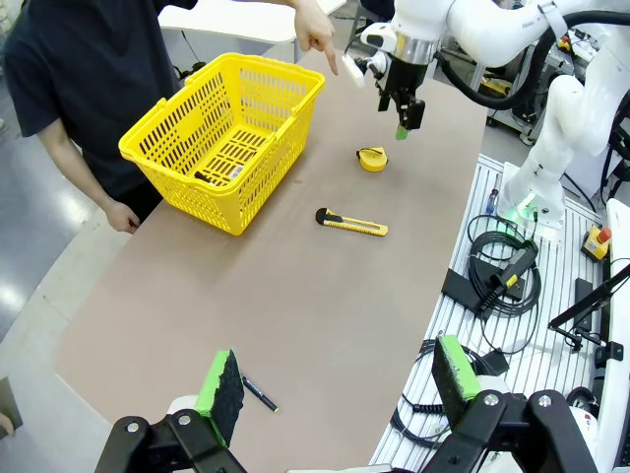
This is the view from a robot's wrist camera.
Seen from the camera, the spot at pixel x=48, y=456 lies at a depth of 1.077 m.
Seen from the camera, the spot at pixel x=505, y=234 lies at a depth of 0.866 m.
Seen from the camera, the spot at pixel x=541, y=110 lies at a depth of 1.995 m.
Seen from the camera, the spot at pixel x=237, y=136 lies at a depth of 0.820 m.
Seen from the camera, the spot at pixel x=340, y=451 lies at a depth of 0.487 m.
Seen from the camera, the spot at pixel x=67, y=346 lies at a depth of 0.548 m.
